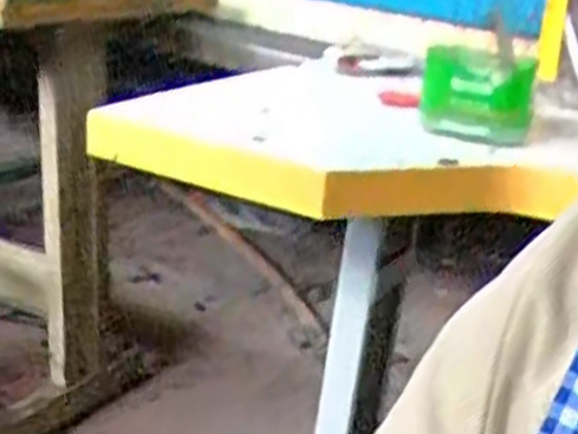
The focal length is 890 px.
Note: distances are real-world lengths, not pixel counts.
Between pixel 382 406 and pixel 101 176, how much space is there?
67.1 centimetres

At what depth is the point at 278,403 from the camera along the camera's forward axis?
5.606 ft

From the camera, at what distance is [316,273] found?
86.79 inches

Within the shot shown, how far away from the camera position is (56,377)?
1600 mm

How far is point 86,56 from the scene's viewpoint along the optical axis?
1282 millimetres

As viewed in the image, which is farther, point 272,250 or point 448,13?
point 272,250

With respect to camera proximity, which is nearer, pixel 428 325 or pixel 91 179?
pixel 428 325

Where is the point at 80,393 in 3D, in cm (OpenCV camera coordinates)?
(-38.0, 32.1, 161.7)

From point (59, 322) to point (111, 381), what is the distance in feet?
0.636

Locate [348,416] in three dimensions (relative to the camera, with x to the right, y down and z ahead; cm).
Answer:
(6.7, 22.7, 100.8)

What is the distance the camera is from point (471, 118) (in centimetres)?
73.2

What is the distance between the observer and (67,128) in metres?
1.275

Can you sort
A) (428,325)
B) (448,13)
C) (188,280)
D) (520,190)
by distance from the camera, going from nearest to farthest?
(520,190)
(428,325)
(448,13)
(188,280)

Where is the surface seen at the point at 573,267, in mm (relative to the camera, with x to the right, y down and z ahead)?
(85, 15, 266)

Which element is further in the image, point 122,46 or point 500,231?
point 122,46

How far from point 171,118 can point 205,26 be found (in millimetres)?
586

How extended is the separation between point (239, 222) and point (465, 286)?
5.076 ft

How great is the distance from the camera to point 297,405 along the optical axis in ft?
5.642

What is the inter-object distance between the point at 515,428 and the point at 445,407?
0.080 feet

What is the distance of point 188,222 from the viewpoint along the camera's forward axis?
249.7cm

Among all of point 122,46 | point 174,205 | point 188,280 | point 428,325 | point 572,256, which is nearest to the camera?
point 572,256

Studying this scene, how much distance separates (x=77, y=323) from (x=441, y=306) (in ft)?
2.494

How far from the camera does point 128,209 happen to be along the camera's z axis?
2365mm
